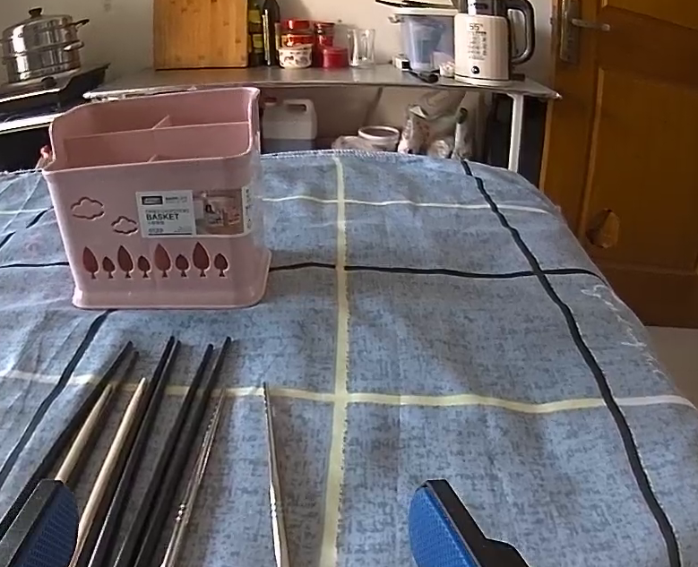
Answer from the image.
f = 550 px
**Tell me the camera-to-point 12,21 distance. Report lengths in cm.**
153.8cm

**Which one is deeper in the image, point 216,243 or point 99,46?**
point 99,46

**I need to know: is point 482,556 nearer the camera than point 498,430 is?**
yes

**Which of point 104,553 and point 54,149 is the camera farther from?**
point 54,149

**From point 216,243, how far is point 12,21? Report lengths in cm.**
183.3cm

